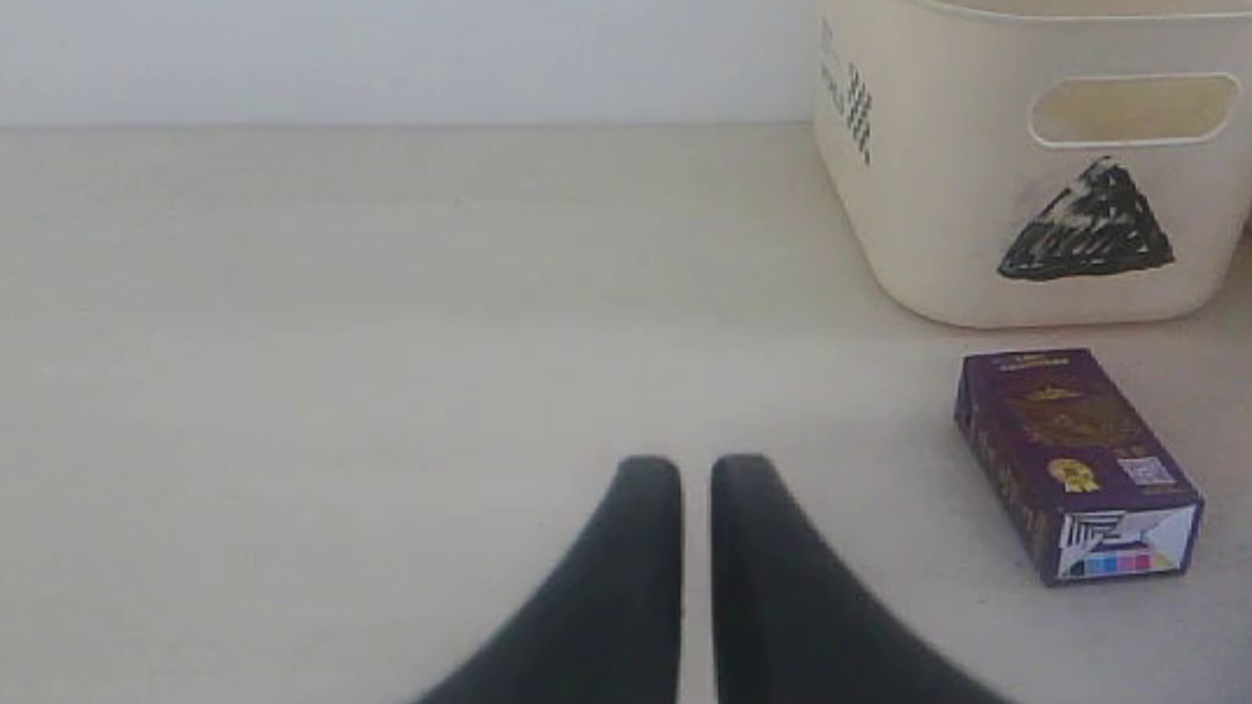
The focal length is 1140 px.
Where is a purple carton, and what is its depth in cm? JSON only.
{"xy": [1103, 504], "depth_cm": 35.3}
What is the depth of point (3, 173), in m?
0.60
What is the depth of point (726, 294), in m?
0.52
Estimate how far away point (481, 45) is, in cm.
65.0
